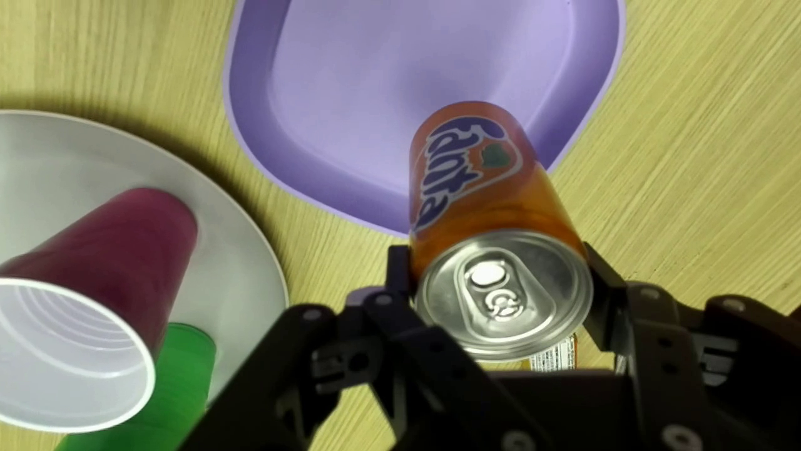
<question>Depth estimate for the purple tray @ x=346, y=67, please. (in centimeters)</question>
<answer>25.6cm</answer>
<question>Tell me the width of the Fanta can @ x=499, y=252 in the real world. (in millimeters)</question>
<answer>49mm</answer>
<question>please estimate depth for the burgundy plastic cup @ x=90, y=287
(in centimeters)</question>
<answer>19.0cm</answer>
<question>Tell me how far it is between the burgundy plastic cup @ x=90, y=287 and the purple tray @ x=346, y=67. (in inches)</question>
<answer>6.4in</answer>
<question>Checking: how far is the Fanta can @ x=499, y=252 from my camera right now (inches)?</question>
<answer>5.2in</answer>
